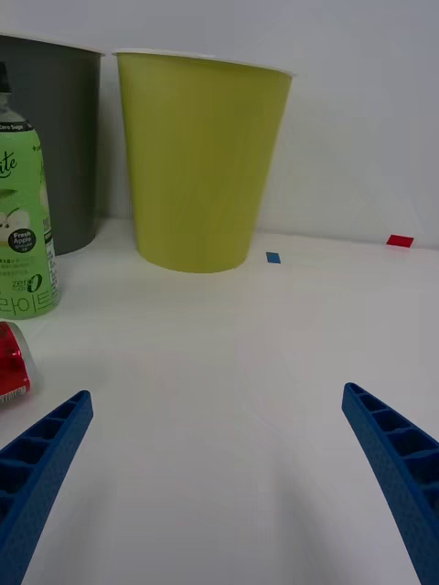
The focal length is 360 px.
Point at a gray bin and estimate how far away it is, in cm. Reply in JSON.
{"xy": [55, 136], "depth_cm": 37.7}
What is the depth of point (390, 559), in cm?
18.6
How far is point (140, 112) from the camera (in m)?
0.37
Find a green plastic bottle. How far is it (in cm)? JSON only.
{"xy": [24, 220], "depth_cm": 29.1}
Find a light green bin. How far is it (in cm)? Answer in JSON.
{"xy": [198, 160], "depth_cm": 37.4}
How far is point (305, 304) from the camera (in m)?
0.41
